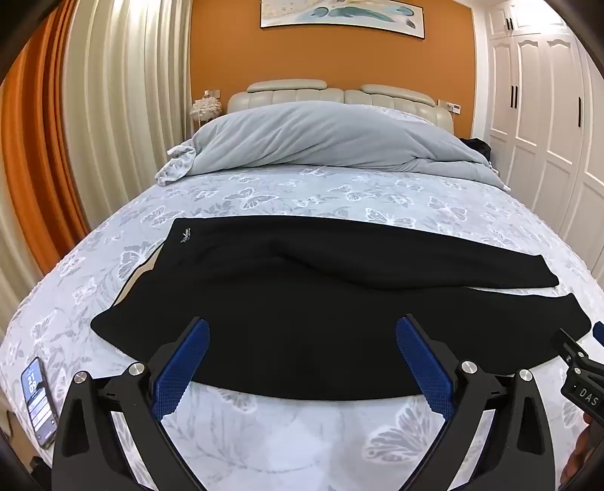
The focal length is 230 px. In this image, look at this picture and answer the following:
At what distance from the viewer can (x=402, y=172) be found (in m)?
0.896

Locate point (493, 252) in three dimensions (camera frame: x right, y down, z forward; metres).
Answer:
(0.430, -0.005, 0.399)

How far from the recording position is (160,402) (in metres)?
0.060

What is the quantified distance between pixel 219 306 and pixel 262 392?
0.129 meters

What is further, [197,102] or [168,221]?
[197,102]

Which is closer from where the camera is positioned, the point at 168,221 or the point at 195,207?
the point at 168,221

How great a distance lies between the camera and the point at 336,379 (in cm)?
22.1

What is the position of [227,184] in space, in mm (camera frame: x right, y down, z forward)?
(-258, -238, 745)

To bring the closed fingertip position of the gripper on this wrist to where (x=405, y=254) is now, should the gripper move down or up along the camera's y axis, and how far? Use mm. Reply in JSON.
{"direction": "up", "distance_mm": 34}

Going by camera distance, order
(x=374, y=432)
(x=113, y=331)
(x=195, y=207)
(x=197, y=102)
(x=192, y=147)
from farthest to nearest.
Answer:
(x=197, y=102)
(x=192, y=147)
(x=195, y=207)
(x=113, y=331)
(x=374, y=432)

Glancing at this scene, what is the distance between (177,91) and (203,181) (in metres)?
1.583

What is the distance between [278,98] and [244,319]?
174.4 centimetres

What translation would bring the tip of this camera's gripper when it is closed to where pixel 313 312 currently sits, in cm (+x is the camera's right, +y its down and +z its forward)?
(1.3, 3.8, 16.0)

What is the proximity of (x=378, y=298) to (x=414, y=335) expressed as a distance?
220 mm

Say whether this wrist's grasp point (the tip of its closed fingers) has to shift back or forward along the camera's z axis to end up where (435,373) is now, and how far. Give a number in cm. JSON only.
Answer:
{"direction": "back", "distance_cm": 5.9}

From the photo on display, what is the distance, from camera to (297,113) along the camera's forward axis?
0.788 m

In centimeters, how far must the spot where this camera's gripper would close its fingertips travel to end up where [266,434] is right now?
14.9

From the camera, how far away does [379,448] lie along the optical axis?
0.516 feet

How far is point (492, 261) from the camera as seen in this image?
36.9cm

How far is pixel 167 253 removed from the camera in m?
0.386

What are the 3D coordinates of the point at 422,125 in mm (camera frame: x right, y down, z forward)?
(673, -727, 1051)

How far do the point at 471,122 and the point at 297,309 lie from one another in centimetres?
246.8

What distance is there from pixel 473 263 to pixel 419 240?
121 mm

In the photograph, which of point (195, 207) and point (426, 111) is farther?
point (426, 111)

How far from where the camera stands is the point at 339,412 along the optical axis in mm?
194

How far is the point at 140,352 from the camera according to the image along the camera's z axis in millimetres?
224

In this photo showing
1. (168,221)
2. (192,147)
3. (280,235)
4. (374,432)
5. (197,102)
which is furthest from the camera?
(197,102)
